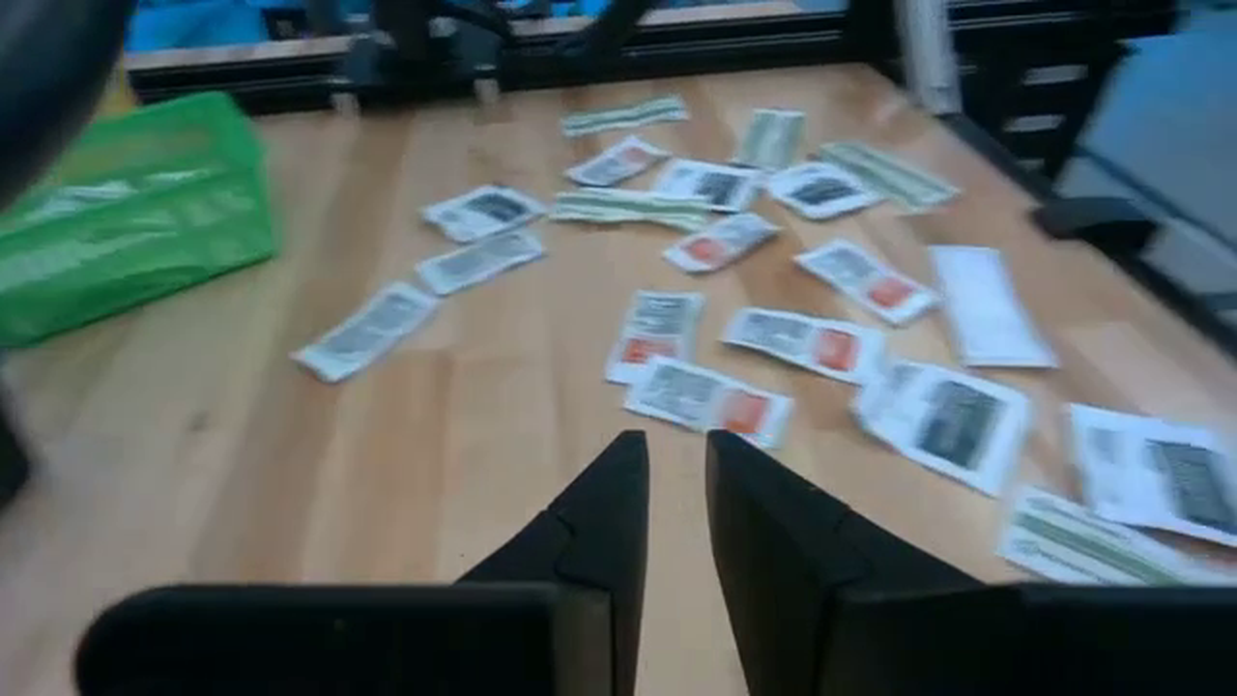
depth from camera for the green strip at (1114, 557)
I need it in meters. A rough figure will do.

0.19 m.

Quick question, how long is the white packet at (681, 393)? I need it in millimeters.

61 mm.

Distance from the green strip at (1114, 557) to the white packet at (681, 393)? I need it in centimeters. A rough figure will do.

15 cm.

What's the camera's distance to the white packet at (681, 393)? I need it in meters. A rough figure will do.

0.25 m.

